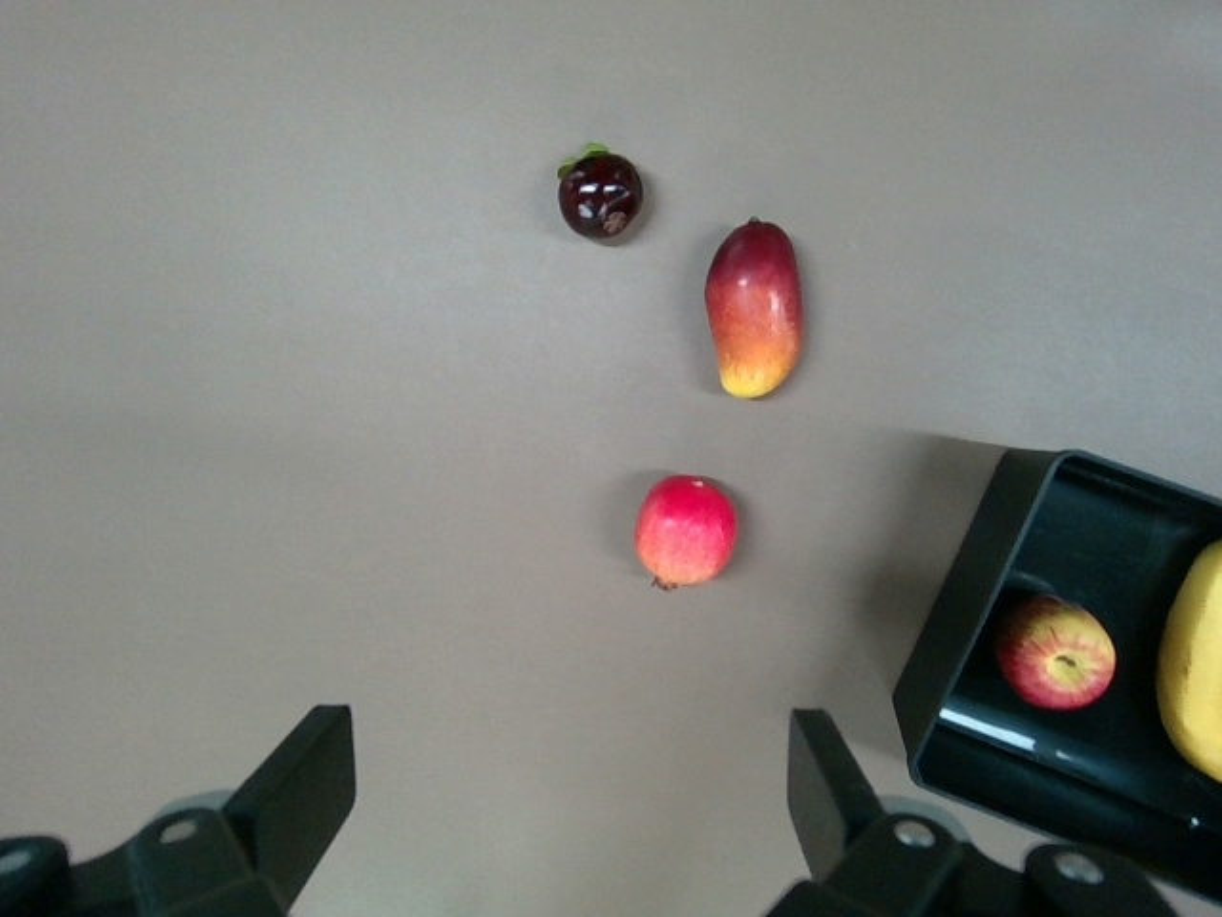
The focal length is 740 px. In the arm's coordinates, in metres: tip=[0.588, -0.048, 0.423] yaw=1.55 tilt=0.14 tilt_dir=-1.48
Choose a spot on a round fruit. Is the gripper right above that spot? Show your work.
Round fruit: at (684, 520)
Going straight down, the gripper lands at: (677, 499)
Gap right in the picture ≈ 0.005 m
Gap up in the picture ≈ -0.014 m
Picture right, in the arm's axes = (cos(yaw), sin(yaw)) = (cos(1.55), sin(1.55)) = (0.021, 1.000)
Picture up, in the arm's axes = (-sin(yaw), cos(yaw)) = (-1.000, 0.021)
Move = gap right * picture right + gap up * picture up = 0.005 * (0.021, 1.000) + (-0.014) * (-1.000, 0.021) = (0.014, 0.005) m
Target = tip + move = (0.588, -0.048) + (0.014, 0.005) = (0.602, -0.043) m
Length of the move = sqrt(0.014^2 + 0.005^2) = 0.015 m
Lined up (within 0.02 m)? 0.015 < 0.02, so yes
